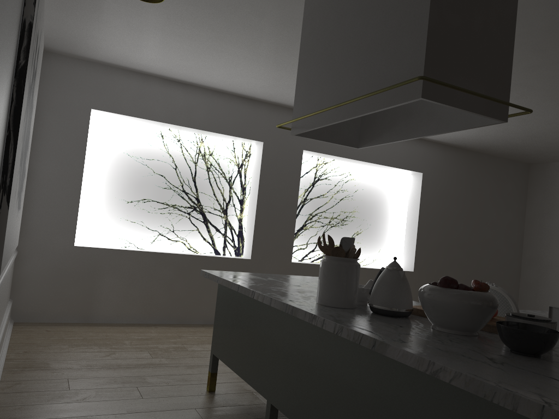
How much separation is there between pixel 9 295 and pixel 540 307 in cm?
645

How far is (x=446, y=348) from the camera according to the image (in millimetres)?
1419

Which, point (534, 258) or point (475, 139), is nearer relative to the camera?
point (475, 139)

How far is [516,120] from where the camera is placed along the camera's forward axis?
488cm

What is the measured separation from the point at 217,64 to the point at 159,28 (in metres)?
0.72

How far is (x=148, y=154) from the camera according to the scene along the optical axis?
506 centimetres

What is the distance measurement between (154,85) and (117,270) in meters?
1.81

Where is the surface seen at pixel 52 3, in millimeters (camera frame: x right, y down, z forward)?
(-1523, -1384, 3251)

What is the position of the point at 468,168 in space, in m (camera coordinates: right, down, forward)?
(2.54, -0.56, 6.53)

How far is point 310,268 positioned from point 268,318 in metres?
3.18

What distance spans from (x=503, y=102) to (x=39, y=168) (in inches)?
152

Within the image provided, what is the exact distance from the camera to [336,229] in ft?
20.0

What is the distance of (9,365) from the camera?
3024 millimetres

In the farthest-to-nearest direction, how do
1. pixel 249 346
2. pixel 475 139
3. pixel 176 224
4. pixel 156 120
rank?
pixel 475 139 > pixel 176 224 > pixel 156 120 > pixel 249 346

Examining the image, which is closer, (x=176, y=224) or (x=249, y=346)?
(x=249, y=346)

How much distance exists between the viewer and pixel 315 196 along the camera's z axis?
5954 mm

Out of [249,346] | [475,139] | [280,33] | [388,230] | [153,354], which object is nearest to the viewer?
[249,346]

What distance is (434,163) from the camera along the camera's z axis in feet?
20.5

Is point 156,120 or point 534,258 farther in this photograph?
point 534,258

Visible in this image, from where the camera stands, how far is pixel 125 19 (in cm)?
339

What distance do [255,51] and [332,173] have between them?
2.58 meters

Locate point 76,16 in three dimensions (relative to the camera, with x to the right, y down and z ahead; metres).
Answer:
(-1.43, -1.37, 3.42)

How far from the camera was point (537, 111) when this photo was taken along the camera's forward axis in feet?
14.7
